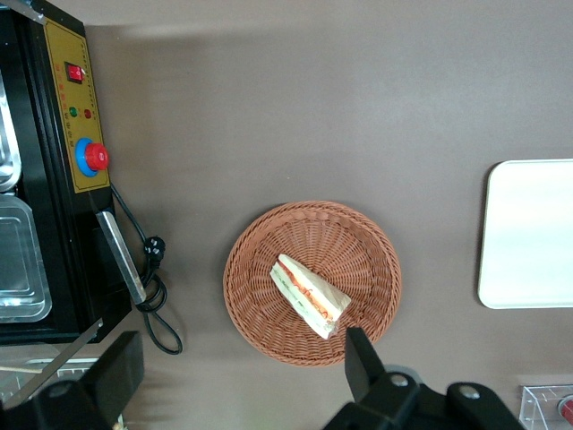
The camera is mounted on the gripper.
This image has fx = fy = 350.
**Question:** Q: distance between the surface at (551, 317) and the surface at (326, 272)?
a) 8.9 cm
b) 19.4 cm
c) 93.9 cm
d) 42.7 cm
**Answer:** d) 42.7 cm

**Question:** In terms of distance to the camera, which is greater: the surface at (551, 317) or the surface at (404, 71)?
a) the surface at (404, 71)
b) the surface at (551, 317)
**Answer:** b) the surface at (551, 317)

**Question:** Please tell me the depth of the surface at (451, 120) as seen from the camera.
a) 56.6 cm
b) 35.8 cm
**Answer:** a) 56.6 cm

